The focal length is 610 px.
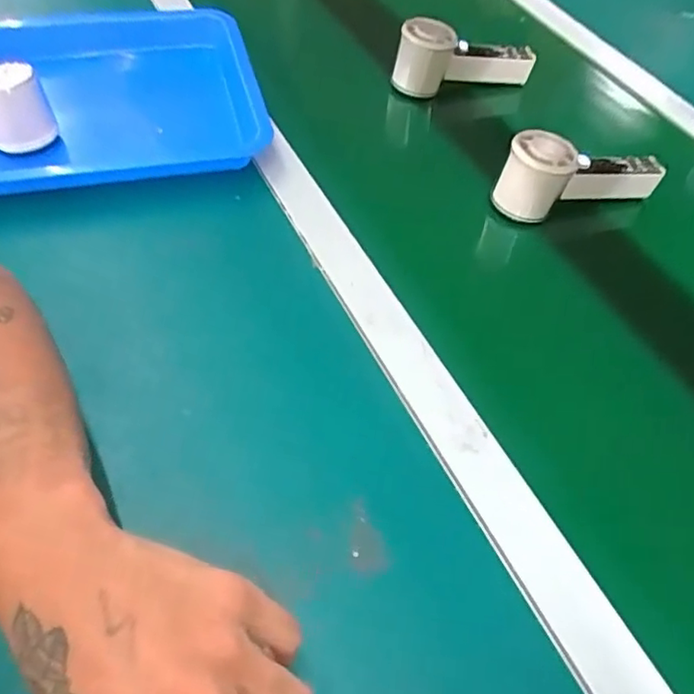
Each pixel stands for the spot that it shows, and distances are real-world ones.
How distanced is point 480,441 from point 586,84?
0.499m

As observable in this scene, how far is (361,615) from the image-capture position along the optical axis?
1.104ft

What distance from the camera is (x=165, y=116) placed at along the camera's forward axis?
717 millimetres

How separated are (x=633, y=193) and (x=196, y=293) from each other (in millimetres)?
405

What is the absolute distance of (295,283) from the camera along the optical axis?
48.6cm

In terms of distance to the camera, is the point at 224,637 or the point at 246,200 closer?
the point at 224,637

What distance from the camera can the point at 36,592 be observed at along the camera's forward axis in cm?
21.7

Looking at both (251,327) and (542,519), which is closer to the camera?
(542,519)

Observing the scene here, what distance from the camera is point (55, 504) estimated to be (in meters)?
0.233

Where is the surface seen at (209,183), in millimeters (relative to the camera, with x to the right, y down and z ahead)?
(-126, -146, 547)

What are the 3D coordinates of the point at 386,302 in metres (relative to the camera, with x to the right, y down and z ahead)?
(0.029, -0.032, 0.470)

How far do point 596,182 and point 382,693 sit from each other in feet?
1.488

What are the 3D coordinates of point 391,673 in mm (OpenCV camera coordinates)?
(23, 177, 323)

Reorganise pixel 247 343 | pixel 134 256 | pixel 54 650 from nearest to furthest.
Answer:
pixel 54 650 → pixel 247 343 → pixel 134 256

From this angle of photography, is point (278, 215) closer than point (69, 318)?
No

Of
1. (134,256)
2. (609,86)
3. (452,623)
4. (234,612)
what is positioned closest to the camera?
(234,612)

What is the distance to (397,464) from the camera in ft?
1.278

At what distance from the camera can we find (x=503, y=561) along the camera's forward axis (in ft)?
1.167

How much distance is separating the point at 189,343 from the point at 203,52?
0.392 meters

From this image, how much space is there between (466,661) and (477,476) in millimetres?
109

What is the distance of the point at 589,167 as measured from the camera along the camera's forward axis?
0.549m

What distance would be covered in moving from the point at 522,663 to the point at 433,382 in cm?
18.4

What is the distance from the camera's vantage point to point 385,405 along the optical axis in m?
0.414
